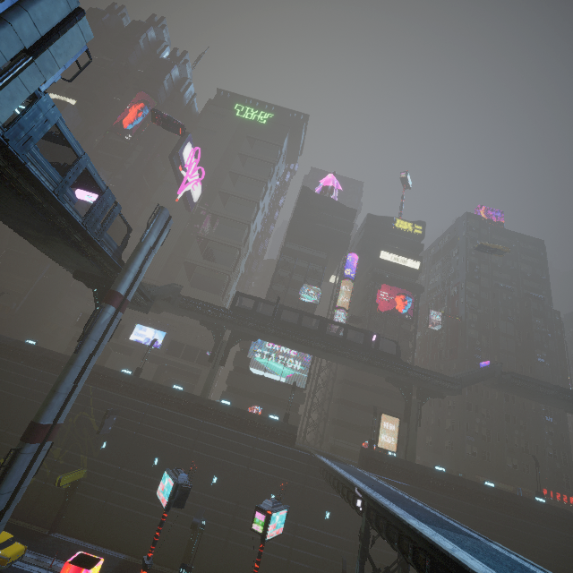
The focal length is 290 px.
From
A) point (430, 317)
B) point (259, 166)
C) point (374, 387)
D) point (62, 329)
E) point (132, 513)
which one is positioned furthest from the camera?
point (259, 166)

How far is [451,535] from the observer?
11492mm

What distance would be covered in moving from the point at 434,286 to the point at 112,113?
275ft

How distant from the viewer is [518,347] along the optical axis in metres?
49.7

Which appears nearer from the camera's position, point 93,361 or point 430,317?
point 93,361

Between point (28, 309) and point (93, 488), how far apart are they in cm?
3538

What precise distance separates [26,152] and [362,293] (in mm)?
50321

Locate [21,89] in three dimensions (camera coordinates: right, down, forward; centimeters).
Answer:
(-1003, -745, 1086)

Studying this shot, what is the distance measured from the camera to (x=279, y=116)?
72.6 metres

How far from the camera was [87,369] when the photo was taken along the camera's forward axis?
65.5ft

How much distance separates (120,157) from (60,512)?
206 feet

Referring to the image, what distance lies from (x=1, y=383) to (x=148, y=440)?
1655 cm

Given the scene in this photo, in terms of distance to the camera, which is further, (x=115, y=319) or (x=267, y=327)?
(x=267, y=327)

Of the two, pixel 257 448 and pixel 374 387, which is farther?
pixel 374 387

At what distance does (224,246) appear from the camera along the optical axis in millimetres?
56875

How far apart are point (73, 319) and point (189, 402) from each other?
4063cm

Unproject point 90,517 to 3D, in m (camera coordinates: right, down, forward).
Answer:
(-18.09, 21.41, 26.50)

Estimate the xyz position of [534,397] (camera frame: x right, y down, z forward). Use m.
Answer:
(33.83, 15.23, 39.16)

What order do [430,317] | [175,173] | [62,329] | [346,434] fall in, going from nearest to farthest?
[346,434]
[175,173]
[62,329]
[430,317]

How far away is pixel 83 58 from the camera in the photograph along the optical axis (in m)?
71.6

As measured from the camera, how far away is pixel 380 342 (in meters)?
48.2

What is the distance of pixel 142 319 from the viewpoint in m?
49.0

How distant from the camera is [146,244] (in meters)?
22.7
